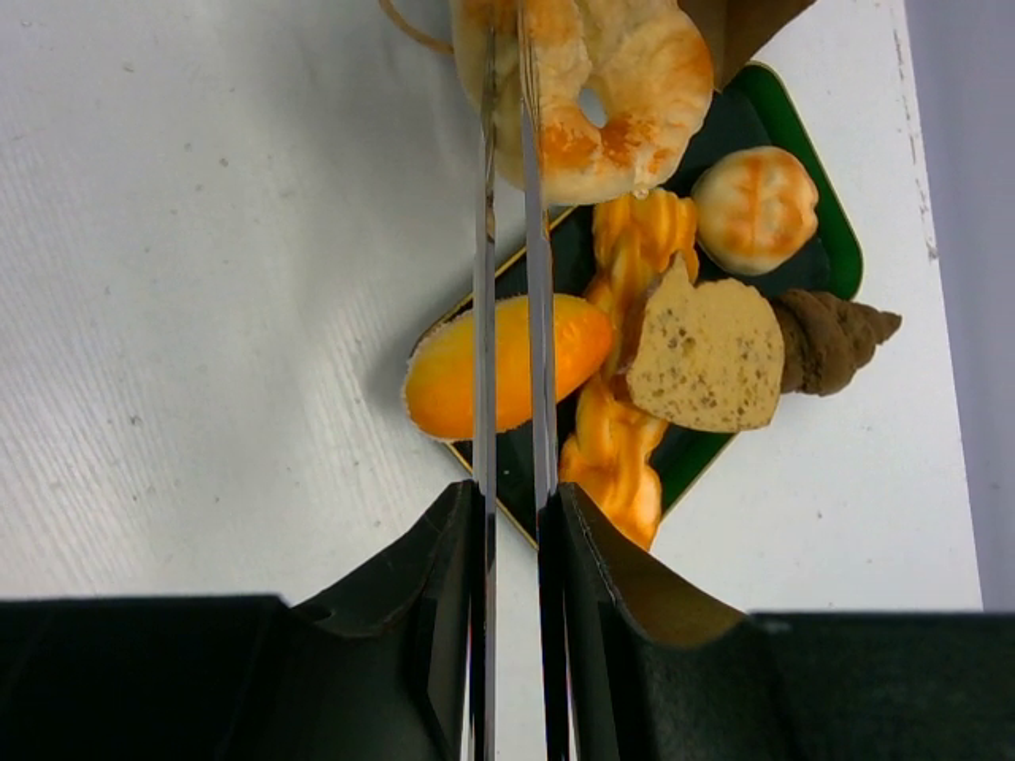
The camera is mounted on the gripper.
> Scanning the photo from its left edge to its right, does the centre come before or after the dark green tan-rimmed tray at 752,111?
before
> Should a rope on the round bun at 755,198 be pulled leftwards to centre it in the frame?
yes
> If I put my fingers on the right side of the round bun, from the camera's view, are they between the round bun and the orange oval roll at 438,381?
no
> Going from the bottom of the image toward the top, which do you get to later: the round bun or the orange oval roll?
the round bun
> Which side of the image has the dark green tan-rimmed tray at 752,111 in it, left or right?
right
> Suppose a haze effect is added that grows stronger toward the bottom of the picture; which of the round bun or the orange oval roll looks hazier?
the orange oval roll
